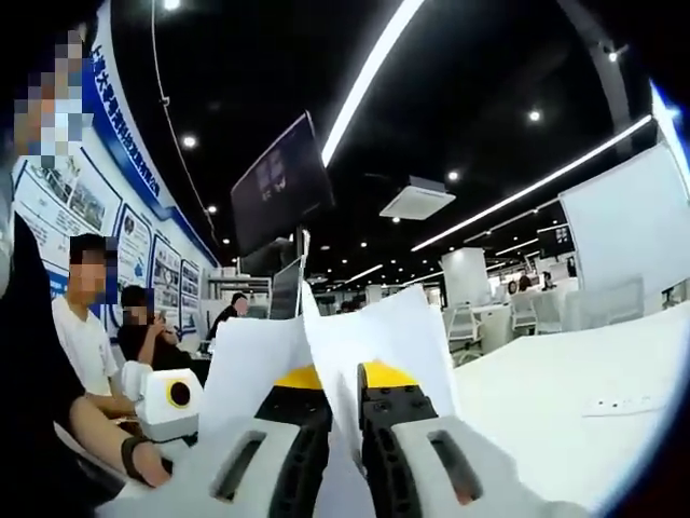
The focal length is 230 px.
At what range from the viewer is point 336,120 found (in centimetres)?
175.0

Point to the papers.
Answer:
(376, 335)

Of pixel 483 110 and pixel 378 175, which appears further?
pixel 378 175

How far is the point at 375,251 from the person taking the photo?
5.069 m

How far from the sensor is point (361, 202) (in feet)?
12.340

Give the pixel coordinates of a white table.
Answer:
(561, 389)

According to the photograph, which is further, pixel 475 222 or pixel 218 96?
pixel 475 222

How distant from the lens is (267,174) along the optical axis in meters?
0.778

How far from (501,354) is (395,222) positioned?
13.249 ft

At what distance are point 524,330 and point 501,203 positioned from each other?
235.3cm

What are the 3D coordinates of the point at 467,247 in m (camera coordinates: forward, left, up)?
(4.665, -2.780, 0.329)

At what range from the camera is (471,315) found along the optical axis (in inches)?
113.12

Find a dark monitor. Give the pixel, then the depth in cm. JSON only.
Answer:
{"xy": [283, 178], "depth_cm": 72.6}

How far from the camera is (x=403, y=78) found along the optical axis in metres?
1.595

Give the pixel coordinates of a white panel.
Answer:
(631, 216)

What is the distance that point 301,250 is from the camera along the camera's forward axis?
2.681 ft

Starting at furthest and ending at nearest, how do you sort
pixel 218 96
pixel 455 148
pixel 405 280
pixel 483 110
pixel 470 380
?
pixel 405 280, pixel 455 148, pixel 483 110, pixel 218 96, pixel 470 380

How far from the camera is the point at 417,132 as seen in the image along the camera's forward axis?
2.301 m

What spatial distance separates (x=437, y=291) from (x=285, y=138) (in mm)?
4686

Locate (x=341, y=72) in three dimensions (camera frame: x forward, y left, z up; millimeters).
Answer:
(1543, 40, 1728)

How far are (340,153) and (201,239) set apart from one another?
2967 millimetres
